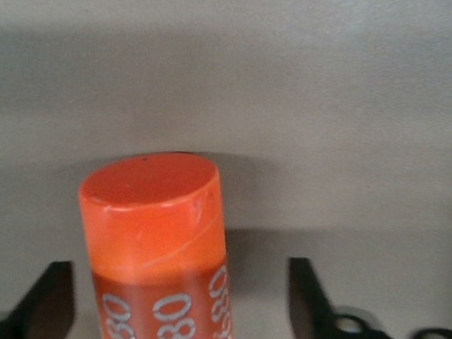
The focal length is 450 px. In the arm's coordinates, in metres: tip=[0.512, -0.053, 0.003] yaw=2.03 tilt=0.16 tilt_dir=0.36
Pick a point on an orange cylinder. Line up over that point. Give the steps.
Orange cylinder: pixel (151, 218)
Where the gripper would land: (181, 276)
Offset right in the image ≈ -0.005 m
Offset up in the image ≈ 0.039 m
Image right, in the arm's axes = (cos(yaw), sin(yaw)) = (cos(2.03), sin(2.03)) = (-0.443, 0.896)
Image up, in the arm's axes = (-sin(yaw), cos(yaw)) = (-0.896, -0.443)
Move = offset right × image right + offset up × image up = -0.005 × (-0.443, 0.896) + 0.039 × (-0.896, -0.443) = (-0.033, -0.022) m
Target = tip + move = (0.512, -0.053) + (-0.033, -0.022) = (0.479, -0.075) m
Distance to move = √((-0.033)² + (-0.022)²) = 0.040 m
Lined up before moving (within 0.02 m)? 0.040 ≥ 0.02, so no
